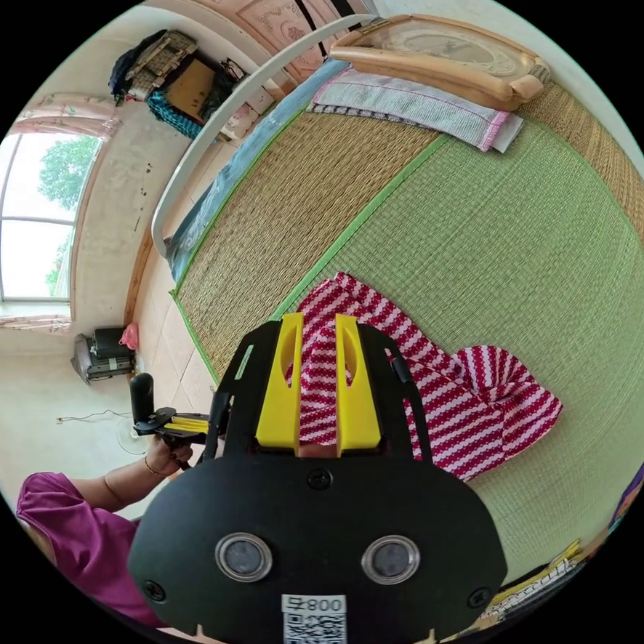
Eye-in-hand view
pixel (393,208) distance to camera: 9.3 inches
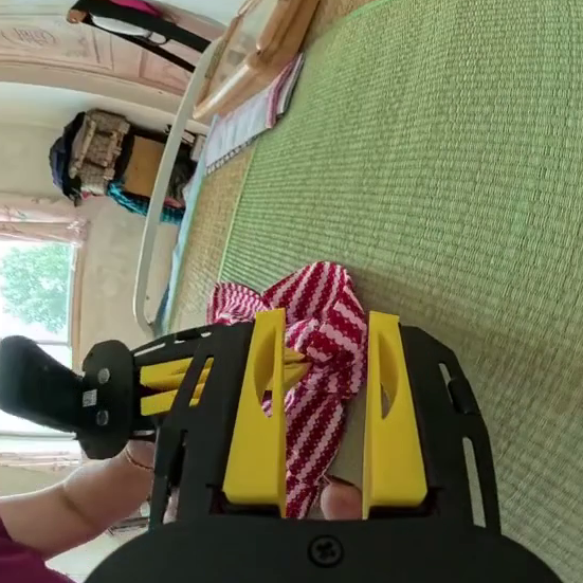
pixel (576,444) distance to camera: 3.5 inches
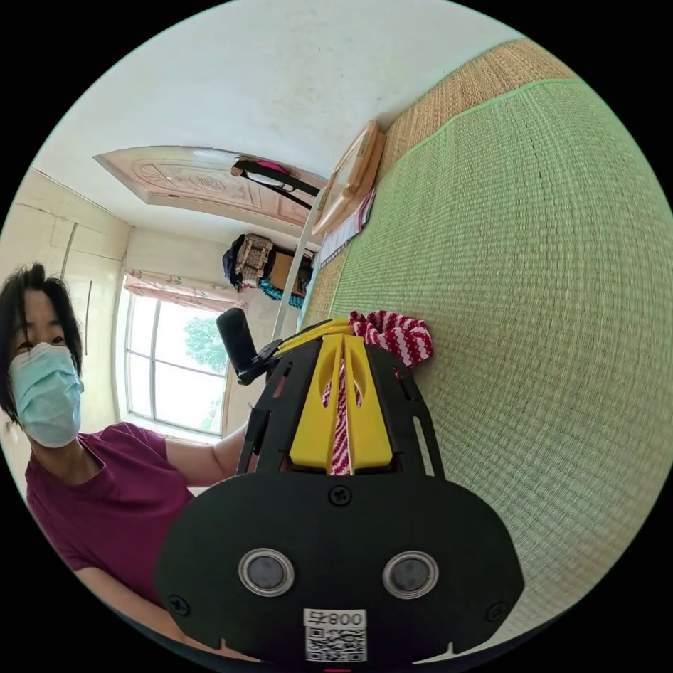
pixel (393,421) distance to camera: 2.7 inches
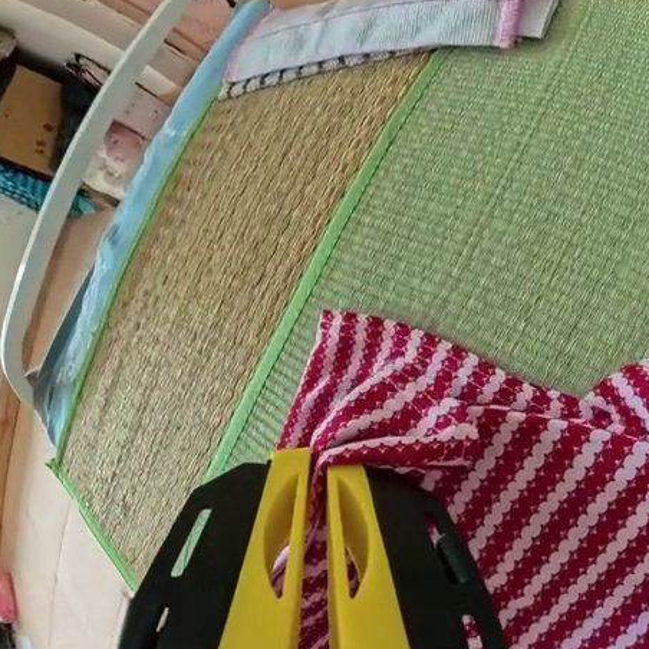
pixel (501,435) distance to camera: 7.7 inches
